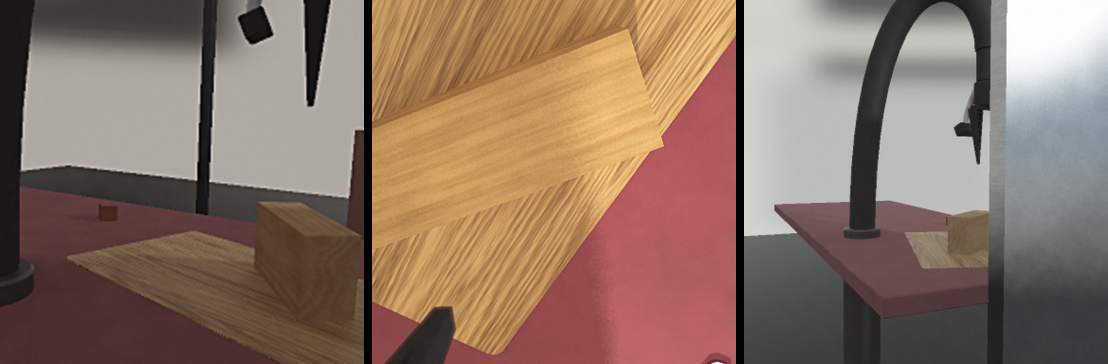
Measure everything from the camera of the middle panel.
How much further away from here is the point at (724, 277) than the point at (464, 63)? About 40 millimeters.
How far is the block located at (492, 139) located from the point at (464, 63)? About 80 millimeters.
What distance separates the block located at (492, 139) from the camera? About 174 millimeters.
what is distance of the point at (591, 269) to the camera About 278 millimeters.
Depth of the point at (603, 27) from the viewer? About 223 millimeters.
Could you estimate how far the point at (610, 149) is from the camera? About 172 millimeters.
